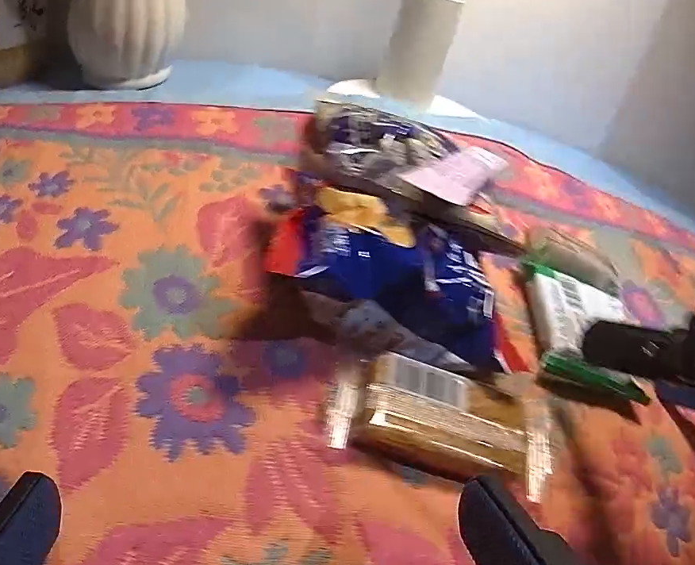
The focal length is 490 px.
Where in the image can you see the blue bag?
(401, 270)

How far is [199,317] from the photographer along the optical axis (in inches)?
7.11

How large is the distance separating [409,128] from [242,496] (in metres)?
0.184

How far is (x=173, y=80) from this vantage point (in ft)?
1.208

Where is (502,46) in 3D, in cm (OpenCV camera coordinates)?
(16.0, -23.1, 42.5)

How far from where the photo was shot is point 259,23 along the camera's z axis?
1.302ft

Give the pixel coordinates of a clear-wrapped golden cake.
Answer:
(440, 420)

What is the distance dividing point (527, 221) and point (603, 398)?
0.131m

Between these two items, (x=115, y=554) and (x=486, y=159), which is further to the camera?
(x=486, y=159)

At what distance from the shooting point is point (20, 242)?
7.14 inches

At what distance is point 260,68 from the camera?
1.385ft

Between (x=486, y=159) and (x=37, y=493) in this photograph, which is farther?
(x=486, y=159)

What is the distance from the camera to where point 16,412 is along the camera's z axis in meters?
0.128

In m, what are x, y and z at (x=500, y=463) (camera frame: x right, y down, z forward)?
(0.055, 0.060, 0.156)

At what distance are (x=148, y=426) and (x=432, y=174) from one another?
139mm

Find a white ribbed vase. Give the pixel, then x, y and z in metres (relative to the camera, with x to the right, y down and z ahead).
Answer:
[127,8], at (-0.145, -0.203, 0.286)

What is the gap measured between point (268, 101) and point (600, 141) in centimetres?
39.6

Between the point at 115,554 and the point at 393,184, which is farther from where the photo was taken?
the point at 393,184

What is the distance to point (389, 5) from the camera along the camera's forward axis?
397mm

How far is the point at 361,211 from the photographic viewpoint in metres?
0.183
